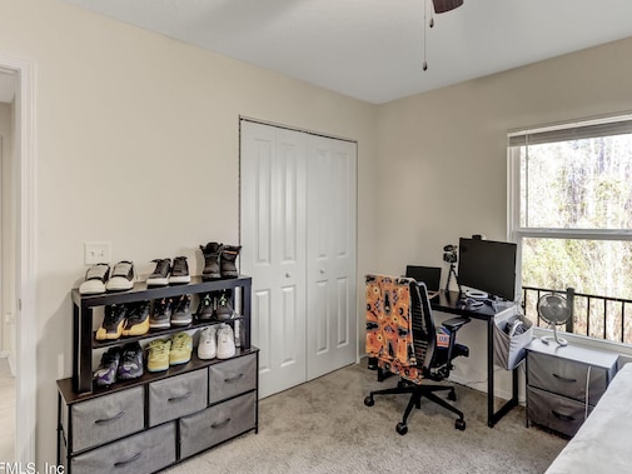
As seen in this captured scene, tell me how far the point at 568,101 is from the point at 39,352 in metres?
3.52

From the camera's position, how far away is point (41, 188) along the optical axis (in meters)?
1.93

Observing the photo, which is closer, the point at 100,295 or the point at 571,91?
the point at 100,295

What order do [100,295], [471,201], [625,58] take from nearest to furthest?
1. [100,295]
2. [625,58]
3. [471,201]

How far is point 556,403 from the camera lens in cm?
228

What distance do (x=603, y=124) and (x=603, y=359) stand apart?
4.92 feet

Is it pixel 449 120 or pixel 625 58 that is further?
pixel 449 120

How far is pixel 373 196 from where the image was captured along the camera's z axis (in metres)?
3.70

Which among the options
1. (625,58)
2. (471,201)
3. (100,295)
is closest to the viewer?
(100,295)

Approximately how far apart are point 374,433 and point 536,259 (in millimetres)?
1701

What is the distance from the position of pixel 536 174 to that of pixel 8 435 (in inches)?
156

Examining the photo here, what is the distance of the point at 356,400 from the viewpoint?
2.83m

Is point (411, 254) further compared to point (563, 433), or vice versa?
point (411, 254)

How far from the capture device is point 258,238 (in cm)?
281

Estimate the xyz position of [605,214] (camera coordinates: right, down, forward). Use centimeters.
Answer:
(192, -15, 238)

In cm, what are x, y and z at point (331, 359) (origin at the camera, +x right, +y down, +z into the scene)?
(14, 111, 337)

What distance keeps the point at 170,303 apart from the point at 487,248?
2192 millimetres

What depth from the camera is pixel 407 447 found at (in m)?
2.25

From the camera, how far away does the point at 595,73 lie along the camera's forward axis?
2.32 meters

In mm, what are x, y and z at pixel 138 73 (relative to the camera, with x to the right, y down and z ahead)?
(-1062, -985, 2210)

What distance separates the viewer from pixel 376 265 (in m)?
3.73

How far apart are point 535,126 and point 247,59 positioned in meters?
2.14

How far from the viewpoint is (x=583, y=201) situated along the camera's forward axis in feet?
8.10
